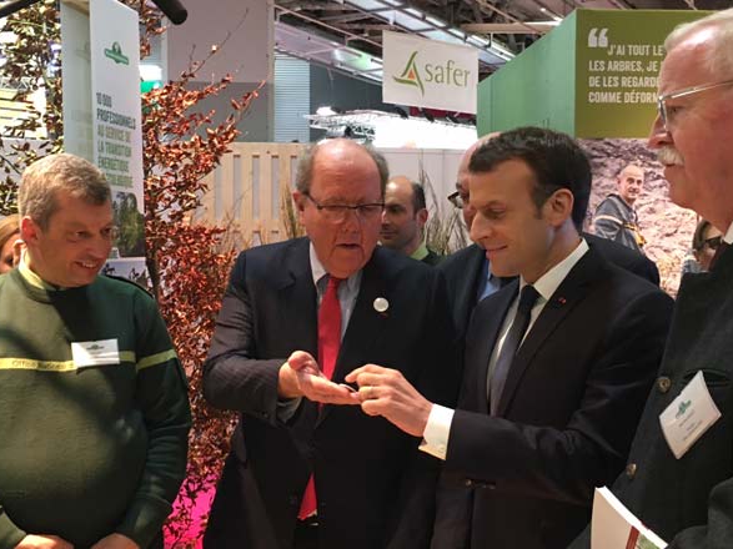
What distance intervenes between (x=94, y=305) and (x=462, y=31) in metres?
10.1

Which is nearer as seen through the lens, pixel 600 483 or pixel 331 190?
pixel 600 483

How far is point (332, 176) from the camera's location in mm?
1919

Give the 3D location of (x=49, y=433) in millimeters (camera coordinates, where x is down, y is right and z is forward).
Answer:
(371, -739, 1817)

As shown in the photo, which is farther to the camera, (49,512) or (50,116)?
(50,116)

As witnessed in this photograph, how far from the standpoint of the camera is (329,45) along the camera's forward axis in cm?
1259

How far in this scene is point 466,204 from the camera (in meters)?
2.81

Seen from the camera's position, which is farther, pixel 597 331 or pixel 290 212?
pixel 290 212

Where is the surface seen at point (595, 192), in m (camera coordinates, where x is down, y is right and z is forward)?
(-0.43, 1.20, 4.15)

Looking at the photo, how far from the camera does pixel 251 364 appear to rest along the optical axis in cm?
183

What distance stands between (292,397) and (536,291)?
0.60 m

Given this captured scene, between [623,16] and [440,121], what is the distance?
1188cm

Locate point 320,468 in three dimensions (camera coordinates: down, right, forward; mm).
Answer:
(456, -109, 1842)

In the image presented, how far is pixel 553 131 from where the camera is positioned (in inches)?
73.8

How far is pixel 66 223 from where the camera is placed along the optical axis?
188cm

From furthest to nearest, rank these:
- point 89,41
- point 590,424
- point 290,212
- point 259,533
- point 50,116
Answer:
point 290,212
point 50,116
point 89,41
point 259,533
point 590,424

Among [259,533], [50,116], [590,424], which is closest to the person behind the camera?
[590,424]

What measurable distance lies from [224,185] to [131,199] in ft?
17.2

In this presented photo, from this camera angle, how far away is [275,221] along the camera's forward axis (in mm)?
7858

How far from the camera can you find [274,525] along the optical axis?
1873 mm

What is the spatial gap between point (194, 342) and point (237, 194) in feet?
14.3

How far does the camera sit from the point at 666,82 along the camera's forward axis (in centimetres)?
128

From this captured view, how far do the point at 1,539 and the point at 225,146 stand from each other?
223cm
